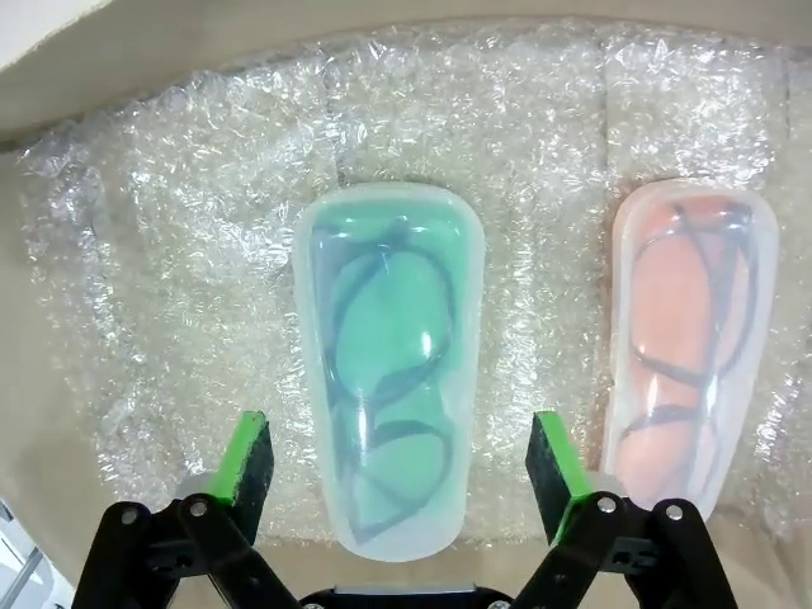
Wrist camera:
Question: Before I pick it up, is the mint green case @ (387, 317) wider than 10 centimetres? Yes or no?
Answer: No.

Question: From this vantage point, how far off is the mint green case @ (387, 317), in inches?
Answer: Looks like 6.2 inches.

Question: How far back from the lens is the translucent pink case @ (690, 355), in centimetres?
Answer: It's roughly 14.6 centimetres from the lens.

